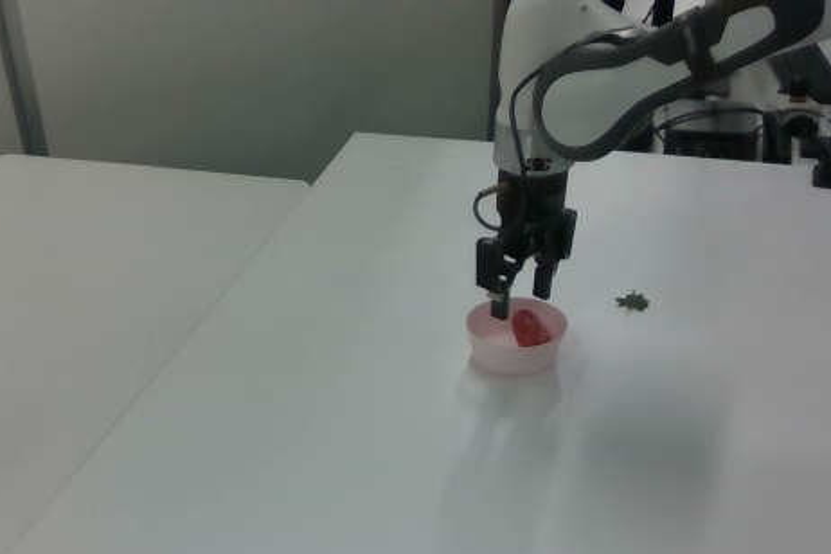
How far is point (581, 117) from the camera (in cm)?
99.2
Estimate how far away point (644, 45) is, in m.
0.95
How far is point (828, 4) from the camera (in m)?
0.89
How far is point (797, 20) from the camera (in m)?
0.89
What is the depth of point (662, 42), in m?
0.94
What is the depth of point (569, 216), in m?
1.25
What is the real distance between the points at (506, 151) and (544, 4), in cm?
15.2
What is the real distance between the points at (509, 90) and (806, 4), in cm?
30.3
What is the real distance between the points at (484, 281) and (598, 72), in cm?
29.6
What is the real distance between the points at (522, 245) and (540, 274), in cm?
8.3
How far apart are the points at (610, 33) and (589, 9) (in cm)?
3.2
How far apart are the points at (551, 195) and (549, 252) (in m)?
0.09
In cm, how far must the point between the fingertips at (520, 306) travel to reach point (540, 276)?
4.3
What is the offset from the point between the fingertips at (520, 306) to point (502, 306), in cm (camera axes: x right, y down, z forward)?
-2.8, 0.4, -3.5
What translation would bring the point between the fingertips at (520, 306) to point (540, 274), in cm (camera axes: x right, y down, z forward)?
2.4, -3.8, 0.2
